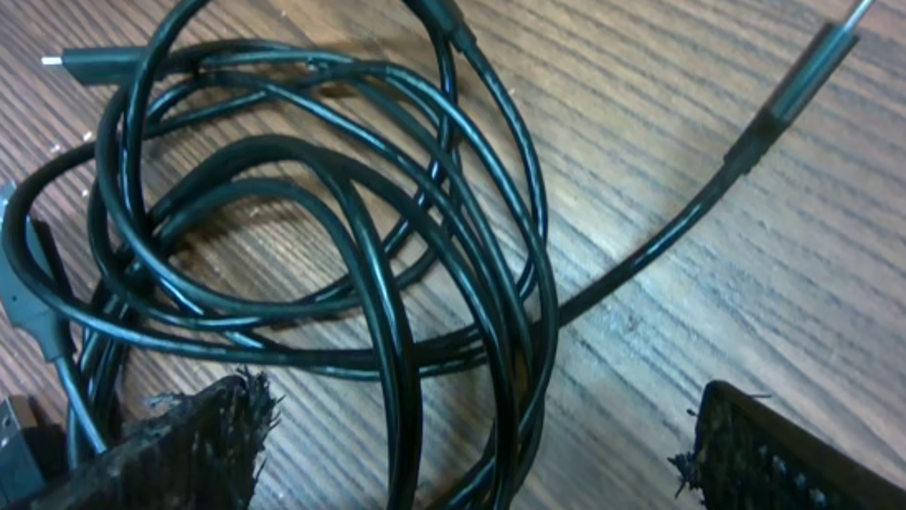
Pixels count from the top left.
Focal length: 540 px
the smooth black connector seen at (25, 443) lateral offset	122 millimeters left
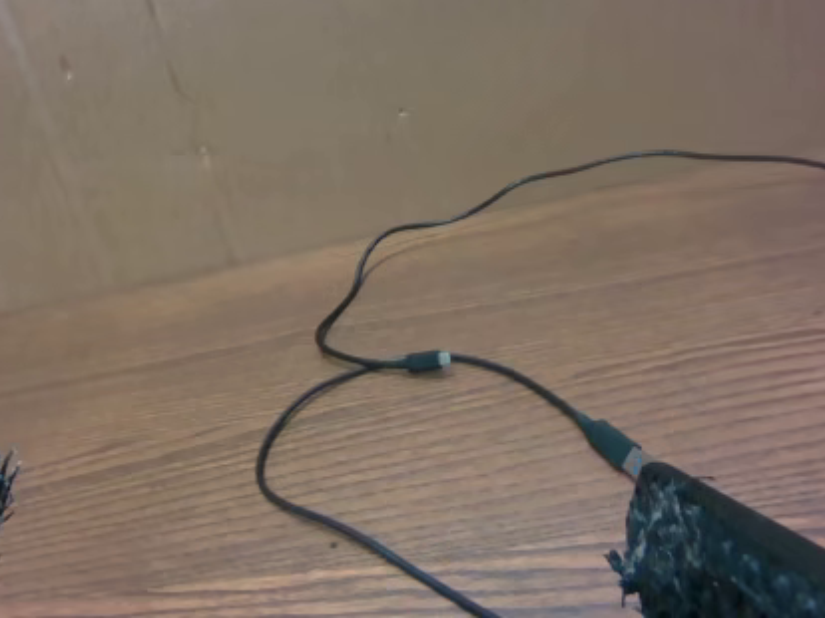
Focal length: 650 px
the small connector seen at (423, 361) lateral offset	67 millimeters right
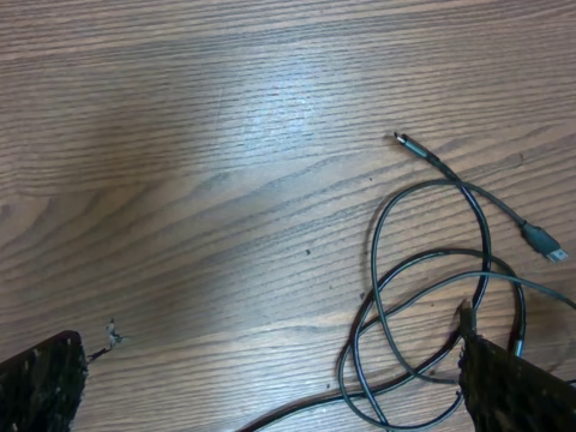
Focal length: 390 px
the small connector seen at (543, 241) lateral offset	215 millimeters right
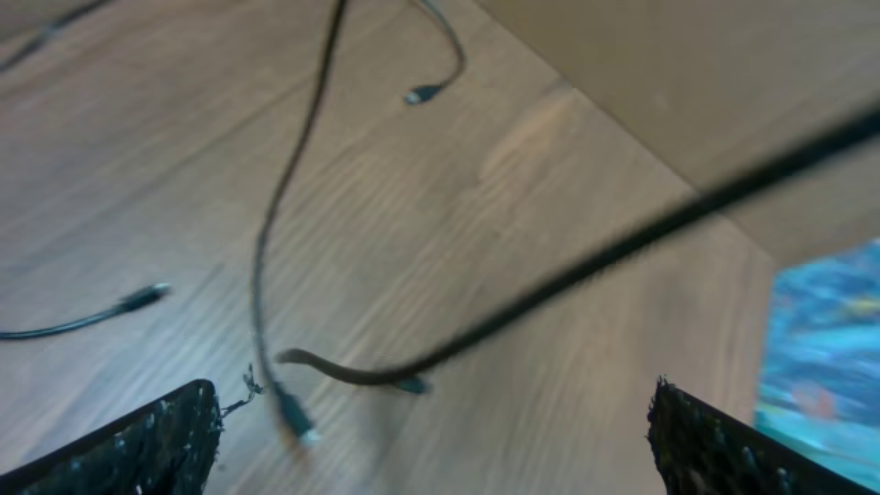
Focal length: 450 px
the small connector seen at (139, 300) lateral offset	223 millimeters left
